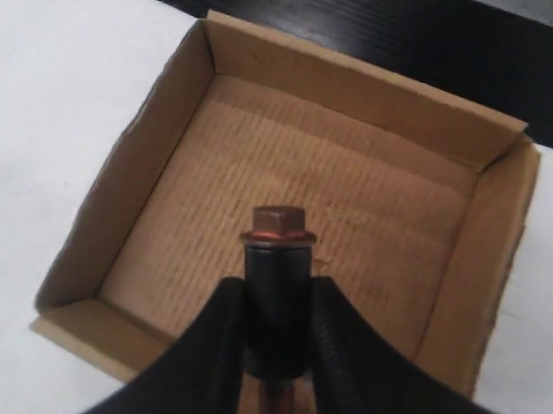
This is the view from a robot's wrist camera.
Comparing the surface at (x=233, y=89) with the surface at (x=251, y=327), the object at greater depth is the surface at (x=233, y=89).
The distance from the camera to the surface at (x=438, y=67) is 23.9 cm.
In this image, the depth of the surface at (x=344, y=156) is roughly 22.6 cm.
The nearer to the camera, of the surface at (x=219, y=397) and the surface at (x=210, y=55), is the surface at (x=219, y=397).
